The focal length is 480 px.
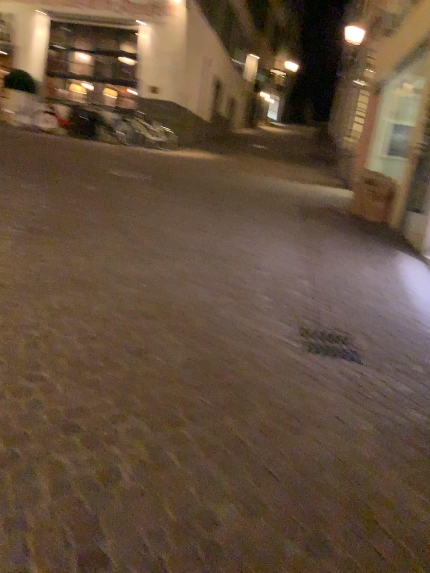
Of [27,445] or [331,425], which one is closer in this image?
[27,445]

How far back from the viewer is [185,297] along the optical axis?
3619mm

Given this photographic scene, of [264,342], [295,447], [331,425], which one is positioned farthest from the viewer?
[264,342]

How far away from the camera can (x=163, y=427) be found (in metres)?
2.04

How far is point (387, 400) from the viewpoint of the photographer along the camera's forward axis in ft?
8.43

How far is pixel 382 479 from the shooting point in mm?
1942

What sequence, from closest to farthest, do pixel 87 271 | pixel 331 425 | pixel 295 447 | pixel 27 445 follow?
pixel 27 445
pixel 295 447
pixel 331 425
pixel 87 271

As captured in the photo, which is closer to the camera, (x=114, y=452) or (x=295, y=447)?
(x=114, y=452)

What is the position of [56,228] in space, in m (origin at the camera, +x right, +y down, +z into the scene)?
(-1.56, -0.51, 4.68)

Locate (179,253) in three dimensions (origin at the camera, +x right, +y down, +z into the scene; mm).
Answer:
(-342, -267, 4648)

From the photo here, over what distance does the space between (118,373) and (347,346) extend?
163 cm

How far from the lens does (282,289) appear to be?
4191 millimetres

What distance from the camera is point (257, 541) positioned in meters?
1.54

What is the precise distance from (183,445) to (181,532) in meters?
0.43

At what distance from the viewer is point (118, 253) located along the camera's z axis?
4.32 meters

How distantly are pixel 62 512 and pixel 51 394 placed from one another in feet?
2.36

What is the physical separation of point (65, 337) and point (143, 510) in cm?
133

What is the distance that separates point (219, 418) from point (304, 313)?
175cm

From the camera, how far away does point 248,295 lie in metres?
3.89

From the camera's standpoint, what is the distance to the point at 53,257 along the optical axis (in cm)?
391

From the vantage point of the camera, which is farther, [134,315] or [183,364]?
[134,315]

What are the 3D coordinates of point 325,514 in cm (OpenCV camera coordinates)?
(39, 84, 170)

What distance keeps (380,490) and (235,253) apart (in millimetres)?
3318
